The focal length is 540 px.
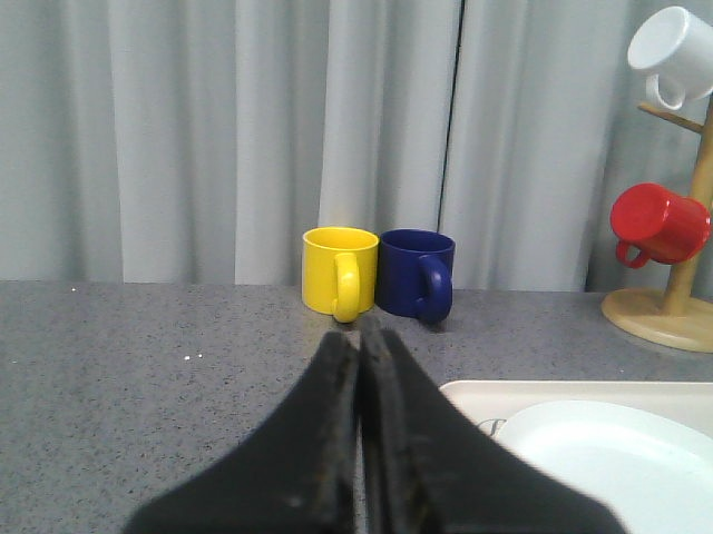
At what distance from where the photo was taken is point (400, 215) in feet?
2.265

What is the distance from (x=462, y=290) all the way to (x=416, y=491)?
0.668 meters

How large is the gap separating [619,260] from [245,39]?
0.489 metres

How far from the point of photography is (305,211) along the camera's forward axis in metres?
0.703

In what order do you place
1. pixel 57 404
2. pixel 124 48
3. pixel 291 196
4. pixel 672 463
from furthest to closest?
pixel 291 196 > pixel 124 48 > pixel 57 404 > pixel 672 463

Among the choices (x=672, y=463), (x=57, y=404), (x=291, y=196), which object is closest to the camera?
(x=672, y=463)

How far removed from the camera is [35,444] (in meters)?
0.395

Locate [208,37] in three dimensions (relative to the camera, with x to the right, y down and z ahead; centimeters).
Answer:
(-17.4, -24.1, 64.5)

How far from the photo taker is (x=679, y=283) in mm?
628

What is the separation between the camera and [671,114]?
608mm

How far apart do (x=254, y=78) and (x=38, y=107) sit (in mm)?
258

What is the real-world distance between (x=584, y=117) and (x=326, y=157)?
1.019 feet

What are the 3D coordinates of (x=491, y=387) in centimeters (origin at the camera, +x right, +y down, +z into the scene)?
(11.7, 12.7, 47.9)

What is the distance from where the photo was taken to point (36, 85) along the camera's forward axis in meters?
0.638

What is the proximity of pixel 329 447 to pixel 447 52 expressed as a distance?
0.613 metres

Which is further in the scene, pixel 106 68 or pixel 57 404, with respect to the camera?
pixel 106 68

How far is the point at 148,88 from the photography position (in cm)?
63.1

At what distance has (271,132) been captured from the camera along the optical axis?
653 millimetres

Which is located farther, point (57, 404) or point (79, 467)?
point (57, 404)

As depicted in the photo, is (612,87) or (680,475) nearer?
(680,475)

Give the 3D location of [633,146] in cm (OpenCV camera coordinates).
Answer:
(34.5, -12.0, 69.0)

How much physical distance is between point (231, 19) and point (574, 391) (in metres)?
0.535

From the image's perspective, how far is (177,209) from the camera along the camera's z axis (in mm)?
681
